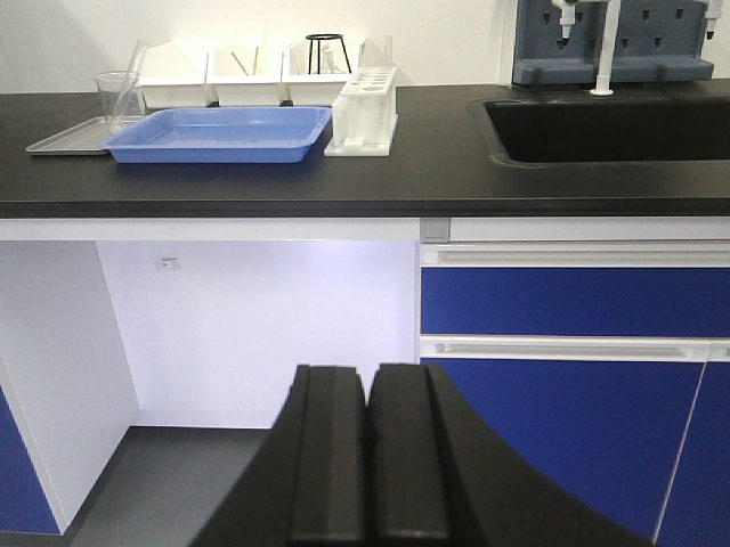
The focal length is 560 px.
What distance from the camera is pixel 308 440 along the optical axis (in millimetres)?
90

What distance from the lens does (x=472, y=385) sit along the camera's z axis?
0.821 meters

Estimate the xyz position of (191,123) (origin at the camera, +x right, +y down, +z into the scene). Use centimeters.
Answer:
(-31.6, -24.2, 103.8)

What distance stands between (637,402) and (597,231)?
0.943ft

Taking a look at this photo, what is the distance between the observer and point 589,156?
1.159 m

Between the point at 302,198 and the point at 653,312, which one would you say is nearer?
the point at 302,198

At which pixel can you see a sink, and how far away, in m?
[594,128], 1.135 m

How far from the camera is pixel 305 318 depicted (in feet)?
3.990

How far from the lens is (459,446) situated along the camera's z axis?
87 mm

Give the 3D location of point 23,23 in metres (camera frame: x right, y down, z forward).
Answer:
(-0.812, -0.555, 1.354)

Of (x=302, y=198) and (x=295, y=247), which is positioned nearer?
(x=302, y=198)

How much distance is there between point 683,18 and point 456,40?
0.475m

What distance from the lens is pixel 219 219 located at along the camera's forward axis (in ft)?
2.362

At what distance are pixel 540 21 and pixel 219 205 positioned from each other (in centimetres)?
88.6

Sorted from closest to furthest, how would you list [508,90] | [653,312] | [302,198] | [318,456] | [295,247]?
[318,456] → [302,198] → [653,312] → [295,247] → [508,90]

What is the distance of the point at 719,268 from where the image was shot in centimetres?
71.4

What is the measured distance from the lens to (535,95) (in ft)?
3.848

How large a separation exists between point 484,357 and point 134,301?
797 millimetres
